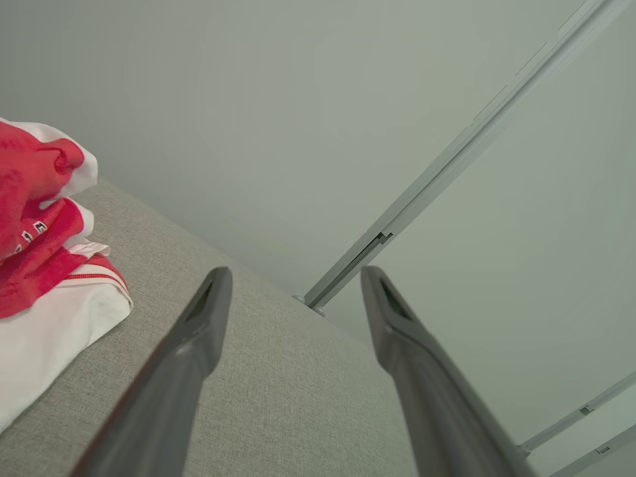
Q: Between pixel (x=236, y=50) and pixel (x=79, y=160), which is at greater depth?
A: Pixel (x=236, y=50).
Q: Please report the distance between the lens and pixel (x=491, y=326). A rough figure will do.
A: 92 cm.
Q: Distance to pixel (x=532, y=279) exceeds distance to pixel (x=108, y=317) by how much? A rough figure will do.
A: 66 cm.
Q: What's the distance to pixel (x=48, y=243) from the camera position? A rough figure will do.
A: 19 cm.
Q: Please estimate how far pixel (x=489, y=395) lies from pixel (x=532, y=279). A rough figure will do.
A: 43 cm.
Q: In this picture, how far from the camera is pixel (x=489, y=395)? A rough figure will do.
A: 103 cm.
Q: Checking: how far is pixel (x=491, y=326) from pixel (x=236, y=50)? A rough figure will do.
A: 92 cm.
